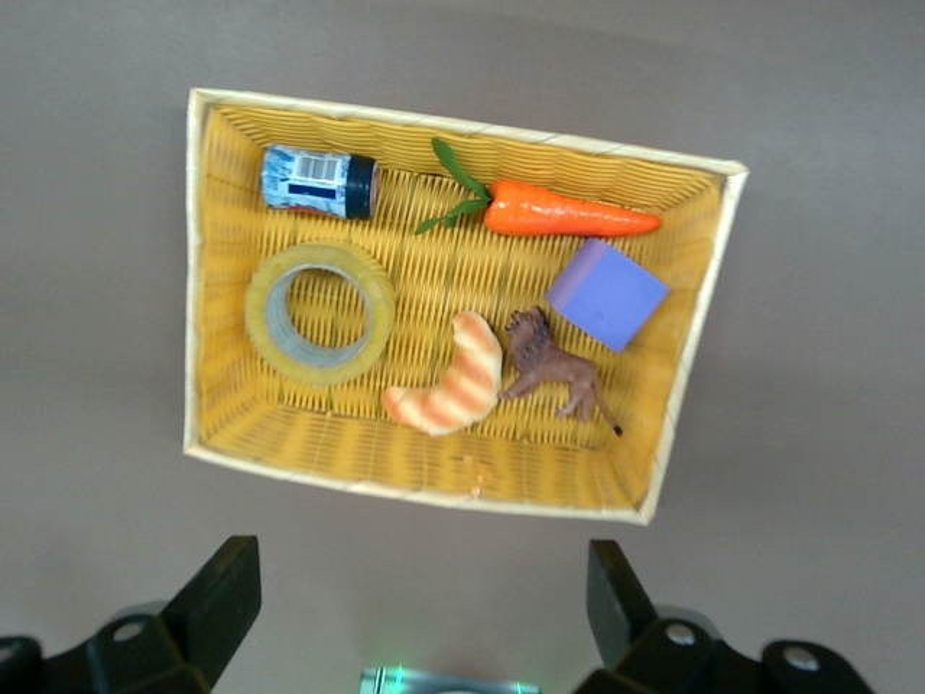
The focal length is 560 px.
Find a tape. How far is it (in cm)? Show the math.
Position in the image: (315, 365)
Edge pixels: (246, 313), (393, 313)
Span in pixels = 393 − 246 = 147 px
Actual span ≈ 11.3 cm
Depth = focal length × actual span ÷ span in pixels = 560 × 11.3 ÷ 147 = 43.0 cm
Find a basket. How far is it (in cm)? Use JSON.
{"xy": [528, 461], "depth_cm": 49.4}
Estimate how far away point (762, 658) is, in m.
0.099
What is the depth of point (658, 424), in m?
0.450
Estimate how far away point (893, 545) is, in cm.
54.6
